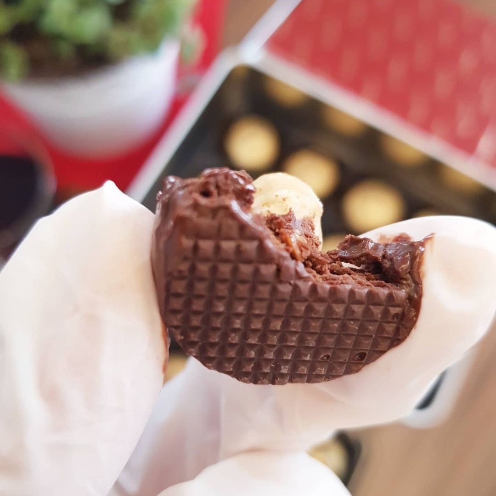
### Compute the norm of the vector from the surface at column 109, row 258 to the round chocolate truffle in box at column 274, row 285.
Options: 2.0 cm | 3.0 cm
2.0 cm

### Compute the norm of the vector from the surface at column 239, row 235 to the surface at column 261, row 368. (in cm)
1.9 cm

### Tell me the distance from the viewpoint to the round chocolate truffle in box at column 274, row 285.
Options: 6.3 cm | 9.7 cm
9.7 cm

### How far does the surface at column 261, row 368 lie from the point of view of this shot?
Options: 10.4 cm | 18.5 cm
10.4 cm

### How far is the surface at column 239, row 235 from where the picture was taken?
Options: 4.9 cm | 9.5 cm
9.5 cm

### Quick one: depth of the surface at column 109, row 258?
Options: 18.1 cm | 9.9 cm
9.9 cm

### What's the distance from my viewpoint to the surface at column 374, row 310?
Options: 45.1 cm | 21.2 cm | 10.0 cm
10.0 cm

